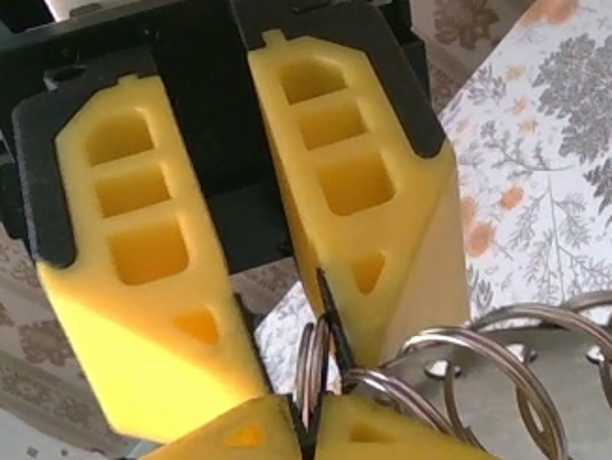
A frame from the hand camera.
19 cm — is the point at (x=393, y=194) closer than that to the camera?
Yes
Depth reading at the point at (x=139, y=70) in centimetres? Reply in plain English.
Measured from the camera, the point at (x=139, y=70) is 13.4 cm away.
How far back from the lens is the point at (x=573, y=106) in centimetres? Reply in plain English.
Looking through the camera, the point at (x=573, y=106) is about 54.1 cm away.
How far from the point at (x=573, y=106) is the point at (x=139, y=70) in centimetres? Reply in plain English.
A string stretched from the point at (x=139, y=70) to the point at (x=573, y=106) would measure 47.2 cm.
